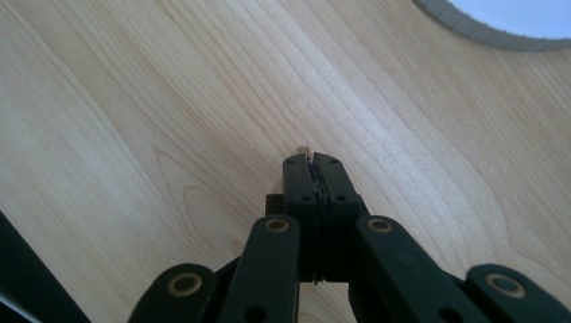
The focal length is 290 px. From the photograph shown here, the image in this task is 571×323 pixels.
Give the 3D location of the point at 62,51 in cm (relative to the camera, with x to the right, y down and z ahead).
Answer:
(-13.4, -6.6, 17.4)

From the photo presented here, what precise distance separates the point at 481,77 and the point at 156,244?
21.1 centimetres

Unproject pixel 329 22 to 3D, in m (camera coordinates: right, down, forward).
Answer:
(0.025, -0.079, 0.167)

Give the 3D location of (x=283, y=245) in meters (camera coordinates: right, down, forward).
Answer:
(0.000, 0.019, 0.064)

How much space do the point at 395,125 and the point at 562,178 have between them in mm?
97

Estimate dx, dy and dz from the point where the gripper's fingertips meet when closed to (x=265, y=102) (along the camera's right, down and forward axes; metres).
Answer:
(-0.020, -0.040, 0.057)

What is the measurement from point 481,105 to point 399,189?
2.59 inches

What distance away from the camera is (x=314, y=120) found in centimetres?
16.8

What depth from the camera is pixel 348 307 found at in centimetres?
17.1

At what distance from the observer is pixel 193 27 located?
17.0 cm

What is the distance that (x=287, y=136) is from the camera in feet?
0.556

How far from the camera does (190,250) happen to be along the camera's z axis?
0.174 meters

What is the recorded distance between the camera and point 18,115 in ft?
0.580

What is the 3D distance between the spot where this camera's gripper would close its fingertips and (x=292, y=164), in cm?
0.8

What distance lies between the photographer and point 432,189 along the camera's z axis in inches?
6.56

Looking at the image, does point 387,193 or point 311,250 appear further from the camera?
point 387,193

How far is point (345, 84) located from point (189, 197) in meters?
0.112

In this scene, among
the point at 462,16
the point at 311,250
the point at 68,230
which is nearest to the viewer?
the point at 311,250

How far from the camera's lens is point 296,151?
17.0 cm

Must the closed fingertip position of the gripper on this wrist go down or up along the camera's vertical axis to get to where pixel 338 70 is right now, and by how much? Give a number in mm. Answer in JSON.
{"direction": "up", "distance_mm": 58}

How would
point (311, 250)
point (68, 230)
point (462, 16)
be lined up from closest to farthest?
point (311, 250), point (462, 16), point (68, 230)

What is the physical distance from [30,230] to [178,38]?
14.9 centimetres

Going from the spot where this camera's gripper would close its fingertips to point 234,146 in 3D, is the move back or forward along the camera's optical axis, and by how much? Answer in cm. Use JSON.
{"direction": "forward", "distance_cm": 5.9}

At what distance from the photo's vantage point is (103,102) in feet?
0.571

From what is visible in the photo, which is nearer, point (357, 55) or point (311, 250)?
point (311, 250)

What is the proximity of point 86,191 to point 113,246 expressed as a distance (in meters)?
0.037

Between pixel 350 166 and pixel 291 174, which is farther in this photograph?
pixel 350 166
